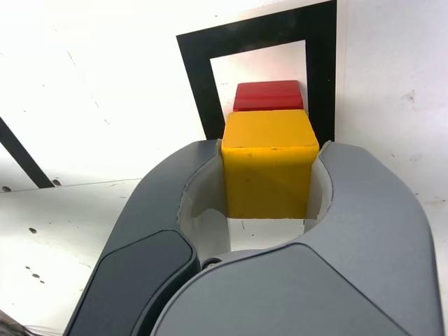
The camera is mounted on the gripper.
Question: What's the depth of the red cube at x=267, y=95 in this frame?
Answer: around 16.5cm

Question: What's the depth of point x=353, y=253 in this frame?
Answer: around 6.0cm

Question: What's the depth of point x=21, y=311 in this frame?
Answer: around 48.8cm

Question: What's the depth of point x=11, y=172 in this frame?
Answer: around 27.0cm

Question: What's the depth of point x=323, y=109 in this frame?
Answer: around 19.3cm

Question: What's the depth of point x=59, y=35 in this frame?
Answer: around 18.2cm

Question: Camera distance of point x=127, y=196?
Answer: around 27.1cm

